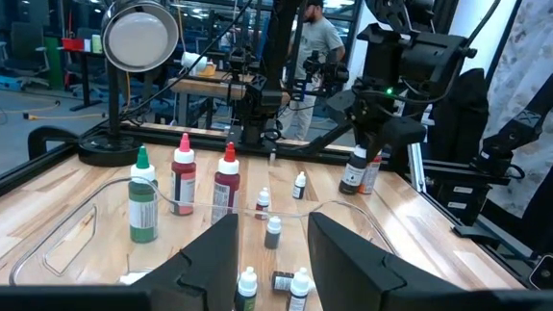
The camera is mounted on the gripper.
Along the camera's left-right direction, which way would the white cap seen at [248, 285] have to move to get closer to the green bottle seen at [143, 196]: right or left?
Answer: Left
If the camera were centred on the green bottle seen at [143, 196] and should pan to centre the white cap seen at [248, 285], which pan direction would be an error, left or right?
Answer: Left
